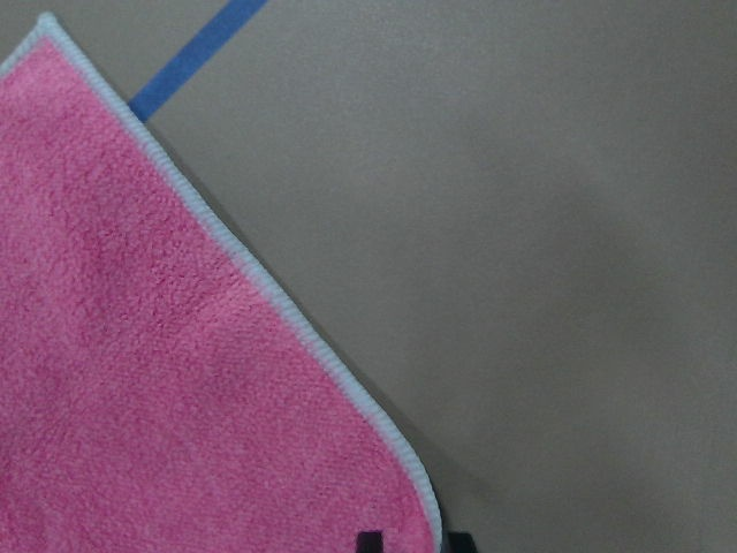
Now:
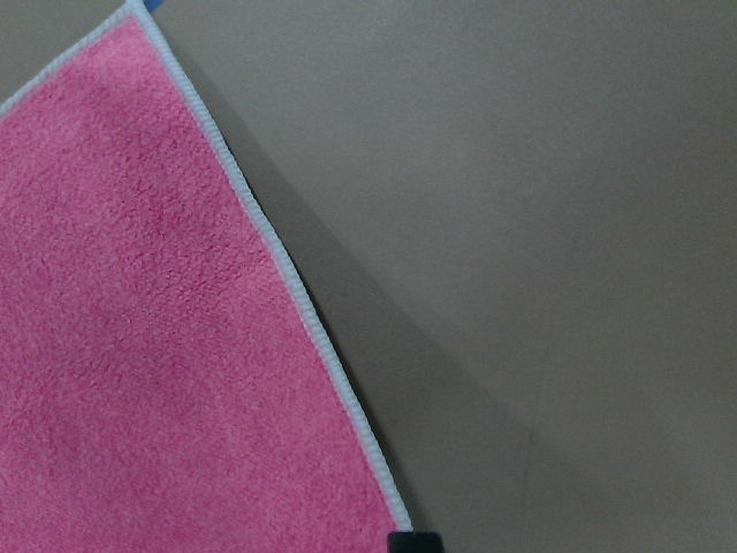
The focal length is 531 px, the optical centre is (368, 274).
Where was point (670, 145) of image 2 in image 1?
out of view
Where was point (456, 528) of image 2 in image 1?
out of view
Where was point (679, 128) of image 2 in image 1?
out of view
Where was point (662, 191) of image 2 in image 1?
out of view
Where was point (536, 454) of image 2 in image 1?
out of view
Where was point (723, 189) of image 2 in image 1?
out of view
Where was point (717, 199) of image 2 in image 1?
out of view
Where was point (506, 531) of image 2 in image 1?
out of view
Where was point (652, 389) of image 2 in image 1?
out of view
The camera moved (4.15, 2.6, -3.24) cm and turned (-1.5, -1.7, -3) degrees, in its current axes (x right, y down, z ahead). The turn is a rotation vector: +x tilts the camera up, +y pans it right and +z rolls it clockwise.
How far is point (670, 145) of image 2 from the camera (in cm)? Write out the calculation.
In image 1: out of view, so can't triangulate
Estimated depth ≈ 17.9 cm
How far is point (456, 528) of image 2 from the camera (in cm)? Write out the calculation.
In image 1: out of view, so can't triangulate
Estimated depth ≈ 19.4 cm
